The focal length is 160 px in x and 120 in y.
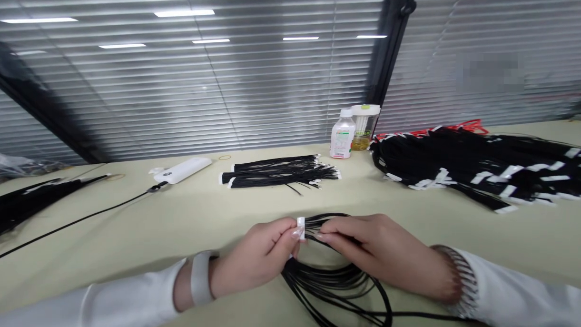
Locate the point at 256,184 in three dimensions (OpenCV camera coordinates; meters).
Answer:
(-0.084, 0.067, 0.375)

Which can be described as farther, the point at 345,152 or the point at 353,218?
the point at 345,152

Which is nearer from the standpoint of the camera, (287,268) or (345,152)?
(287,268)

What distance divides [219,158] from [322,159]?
0.361 m

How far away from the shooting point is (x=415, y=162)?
38.6 cm

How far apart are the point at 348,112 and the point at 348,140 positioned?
0.325 feet

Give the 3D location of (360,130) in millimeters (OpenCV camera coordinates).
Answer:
(223, -142, 510)

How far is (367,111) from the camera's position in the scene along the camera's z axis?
449mm

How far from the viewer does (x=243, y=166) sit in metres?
0.469

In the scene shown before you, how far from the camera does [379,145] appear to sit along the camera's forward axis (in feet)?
1.595

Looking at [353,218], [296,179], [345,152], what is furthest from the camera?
[345,152]

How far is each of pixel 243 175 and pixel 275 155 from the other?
0.178 meters

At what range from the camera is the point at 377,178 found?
1.233 ft

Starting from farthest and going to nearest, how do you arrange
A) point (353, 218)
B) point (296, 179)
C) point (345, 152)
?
1. point (345, 152)
2. point (296, 179)
3. point (353, 218)

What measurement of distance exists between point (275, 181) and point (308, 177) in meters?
0.084

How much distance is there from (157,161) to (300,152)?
61.5 centimetres

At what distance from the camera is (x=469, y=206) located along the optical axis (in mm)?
293

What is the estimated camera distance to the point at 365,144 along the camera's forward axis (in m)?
0.544

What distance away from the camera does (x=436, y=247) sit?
17.5 cm

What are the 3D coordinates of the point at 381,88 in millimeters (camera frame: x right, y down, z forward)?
(301, -335, 532)

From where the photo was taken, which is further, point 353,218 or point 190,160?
point 190,160

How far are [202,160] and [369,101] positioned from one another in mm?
635

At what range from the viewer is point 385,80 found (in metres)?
0.512
